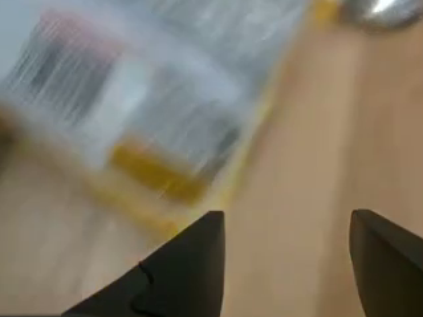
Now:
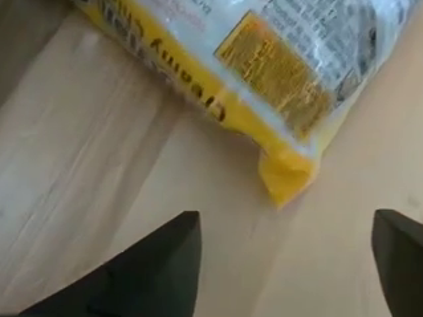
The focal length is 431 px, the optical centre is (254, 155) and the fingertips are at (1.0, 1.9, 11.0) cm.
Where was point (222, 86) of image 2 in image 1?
[116, 189]
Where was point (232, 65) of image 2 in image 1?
[120, 172]
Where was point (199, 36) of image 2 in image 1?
[92, 158]
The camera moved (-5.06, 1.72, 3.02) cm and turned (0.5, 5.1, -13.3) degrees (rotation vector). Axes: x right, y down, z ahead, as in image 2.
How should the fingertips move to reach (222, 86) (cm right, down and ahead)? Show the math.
Same point in image 1: (116, 189)
Lens distortion: small
With the camera's turn undone = (116, 189) rotated by (-0.5, -5.1, 13.3) degrees = (68, 156)
Shift in x = 68 − 222 = -154 px
Pixels from centre = 68 − 254 = -186 px
Depth = (focal length × move right − pixels from centre × move ahead) ÷ shift = (431 × (-5.06) − (-186) × 3.02) ÷ (-154) = (-2180.86 − (-561.72)) ÷ (-154) = -1619.14 ÷ (-154) = 10.5 cm
Right of the camera = (x − centre x) × depth ÷ focal length = (222 − 254) × 10.5 ÷ 431 = -0.8 cm
Down from the camera = (y − centre y) × depth ÷ focal length = (86 − 155) × 10.5 ÷ 431 = -1.7 cm
Offset = (right, down, depth) − fingertips = (-0.8, -1.7, 10.5) − (1.0, 1.9, 11.0) = (-1.8, -3.6, -0.5) cm
Would closing now pinch that exact spot? no
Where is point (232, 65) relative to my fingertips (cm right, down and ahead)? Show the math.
Same point in image 1: (120, 172)
Lens distortion: small
With the camera's turn undone = (120, 172) rotated by (-0.5, -5.1, 13.3) degrees = (76, 140)
Shift in x = 76 − 232 = -156 px
Pixels from centre = 76 − 254 = -178 px
Depth = (focal length × move right − pixels from centre × move ahead) ÷ shift = (431 × (-5.06) − (-178) × 3.02) ÷ (-156) = (-2180.86 − (-537.56)) ÷ (-156) = -1643.3 ÷ (-156) = 10.5 cm
Right of the camera = (x − centre x) × depth ÷ focal length = (232 − 254) × 10.5 ÷ 431 = -0.5 cm
Down from the camera = (y − centre y) × depth ÷ focal length = (65 − 155) × 10.5 ÷ 431 = -2.2 cm
Offset = (right, down, depth) − fingertips = (-0.5, -2.2, 10.5) − (1.0, 1.9, 11.0) = (-1.5, -4.1, -0.5) cm
Would closing now pinch that exact spot? no
